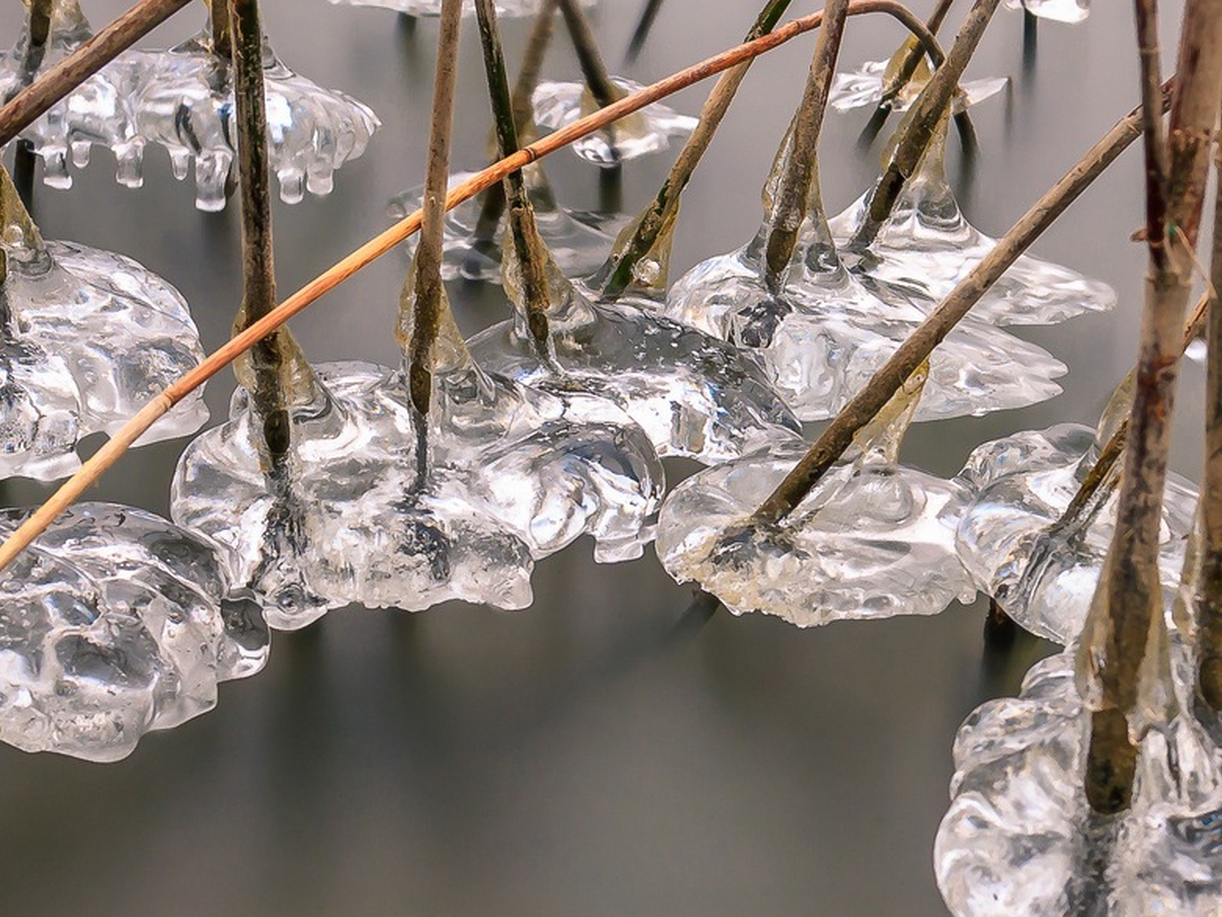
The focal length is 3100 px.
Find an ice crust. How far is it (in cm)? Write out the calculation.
Position in the image: (400, 518)
Edge pixels: (173, 508), (660, 478)
Apparent span = sqrt((660 - 173)**2 + (508 - 478)**2) = 488 px
Physical span ~ 8.9 cm
Depth = focal length * physical span / apparent span = 3100 * 8.9 / 488 = 56.5 cm
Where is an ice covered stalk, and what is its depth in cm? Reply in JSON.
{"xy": [817, 94], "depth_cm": 58.8}
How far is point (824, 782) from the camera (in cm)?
53.7
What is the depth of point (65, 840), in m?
0.510
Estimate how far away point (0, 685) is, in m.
0.508
